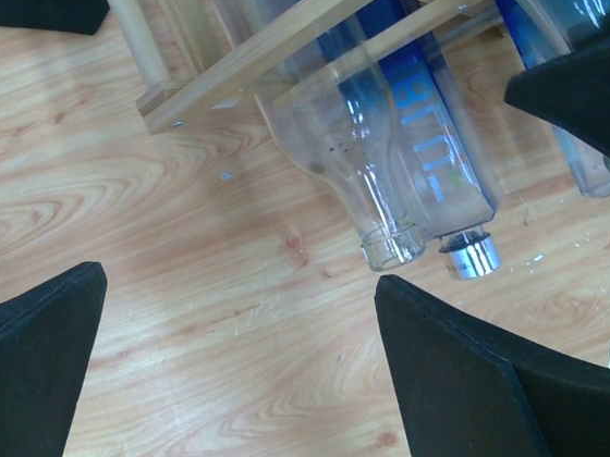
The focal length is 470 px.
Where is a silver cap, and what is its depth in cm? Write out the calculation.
Position in the image: (474, 259)
Edges: (447, 268), (495, 251)
Size in pixels = sqrt((495 - 447)**2 + (268 - 251)**2) = 51 px
True size ~ 3.1 cm
Distance = focal length * true size / size in pixels = 470 * 3.1 / 51 = 28.6 cm
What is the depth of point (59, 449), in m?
0.117
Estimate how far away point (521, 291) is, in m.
0.392
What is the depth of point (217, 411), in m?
0.362
